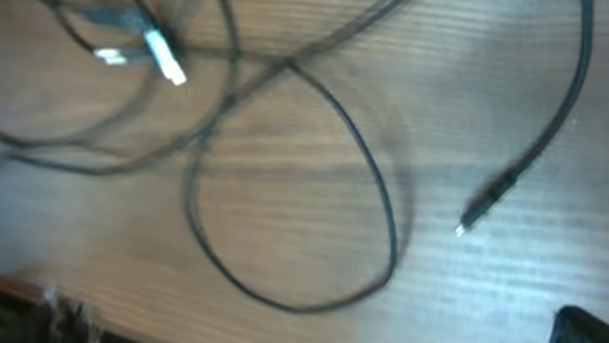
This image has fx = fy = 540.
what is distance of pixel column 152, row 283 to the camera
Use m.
0.424 meters
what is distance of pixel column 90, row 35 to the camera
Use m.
0.356 meters
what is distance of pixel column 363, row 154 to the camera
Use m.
0.297 meters
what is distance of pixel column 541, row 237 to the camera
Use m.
0.269 meters
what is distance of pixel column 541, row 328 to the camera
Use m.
0.289 meters
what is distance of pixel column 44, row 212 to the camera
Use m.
0.454 meters
